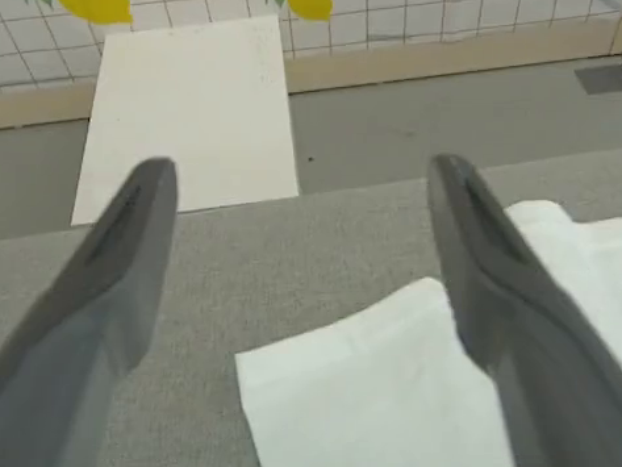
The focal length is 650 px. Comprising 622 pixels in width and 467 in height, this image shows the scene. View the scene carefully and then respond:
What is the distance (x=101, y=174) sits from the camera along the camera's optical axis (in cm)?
64.9

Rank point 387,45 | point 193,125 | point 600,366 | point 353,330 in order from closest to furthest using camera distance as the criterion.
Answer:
point 600,366
point 353,330
point 193,125
point 387,45

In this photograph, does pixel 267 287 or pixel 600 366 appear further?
pixel 267 287

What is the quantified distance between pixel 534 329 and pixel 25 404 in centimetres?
5.7

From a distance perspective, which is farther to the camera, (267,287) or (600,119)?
(600,119)

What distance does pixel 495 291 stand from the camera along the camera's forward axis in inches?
3.34

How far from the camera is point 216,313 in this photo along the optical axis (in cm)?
30.4

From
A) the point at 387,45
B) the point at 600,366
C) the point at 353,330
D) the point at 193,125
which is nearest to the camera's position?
the point at 600,366

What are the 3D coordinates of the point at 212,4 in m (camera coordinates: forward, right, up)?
(0.756, -0.121, 0.282)

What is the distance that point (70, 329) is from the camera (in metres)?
0.079

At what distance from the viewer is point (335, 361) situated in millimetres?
283

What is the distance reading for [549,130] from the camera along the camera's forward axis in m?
0.843

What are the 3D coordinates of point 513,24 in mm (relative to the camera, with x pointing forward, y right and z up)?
(836, 271, 279)

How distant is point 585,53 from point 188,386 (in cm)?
82.2

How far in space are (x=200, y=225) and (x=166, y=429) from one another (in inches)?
4.25

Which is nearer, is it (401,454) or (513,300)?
(513,300)

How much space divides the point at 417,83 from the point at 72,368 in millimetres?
884

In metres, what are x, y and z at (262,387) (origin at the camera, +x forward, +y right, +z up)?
(0.278, -0.020, -0.062)

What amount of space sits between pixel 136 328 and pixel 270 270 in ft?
0.748

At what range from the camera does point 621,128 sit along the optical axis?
83.7 cm

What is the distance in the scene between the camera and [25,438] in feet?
0.219

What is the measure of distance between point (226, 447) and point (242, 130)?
1.476 ft

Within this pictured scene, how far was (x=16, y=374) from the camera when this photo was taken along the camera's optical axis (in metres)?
0.072
